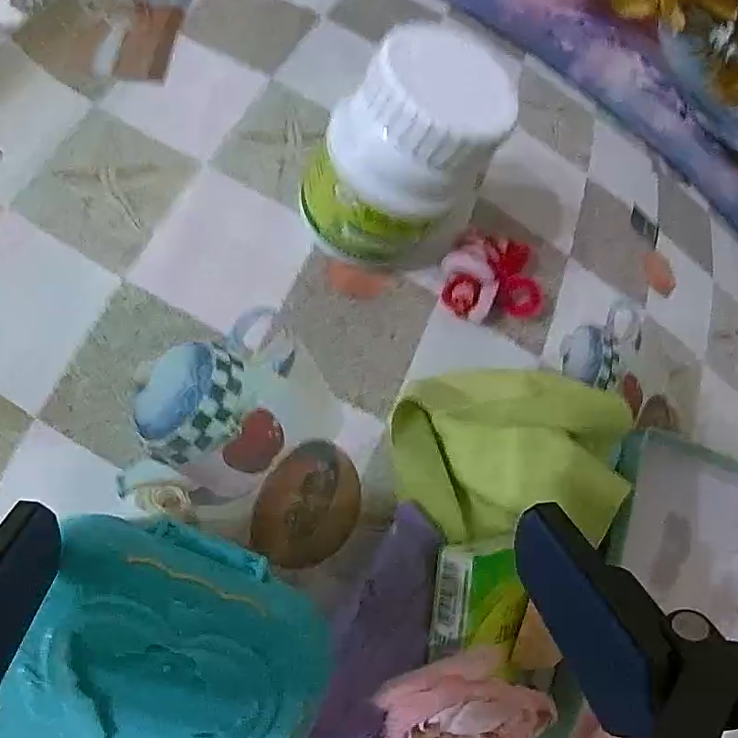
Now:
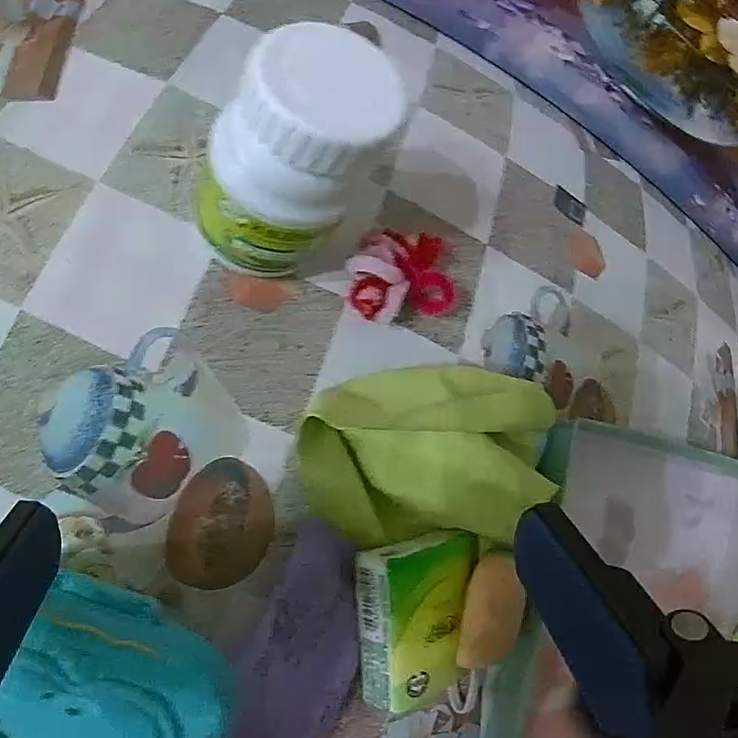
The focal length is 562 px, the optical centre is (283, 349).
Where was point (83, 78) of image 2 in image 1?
[190, 65]
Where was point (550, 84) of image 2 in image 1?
[629, 108]
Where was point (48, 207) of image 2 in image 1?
[155, 183]
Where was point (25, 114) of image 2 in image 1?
[134, 94]
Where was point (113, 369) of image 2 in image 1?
[213, 344]
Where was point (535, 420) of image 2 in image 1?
[611, 426]
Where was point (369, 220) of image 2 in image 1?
[464, 222]
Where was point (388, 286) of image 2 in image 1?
[480, 286]
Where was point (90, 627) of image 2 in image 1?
[199, 579]
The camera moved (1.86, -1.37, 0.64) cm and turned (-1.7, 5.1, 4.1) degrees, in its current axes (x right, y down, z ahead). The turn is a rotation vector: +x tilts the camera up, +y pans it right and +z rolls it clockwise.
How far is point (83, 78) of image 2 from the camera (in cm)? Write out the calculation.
Same point in image 1: (190, 65)
Lens distortion: too large to triangulate
Depth by eye ~ 24.2 cm
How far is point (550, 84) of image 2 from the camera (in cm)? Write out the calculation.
Same point in image 1: (629, 108)
Lens distortion: too large to triangulate
Depth by eye ~ 32.3 cm
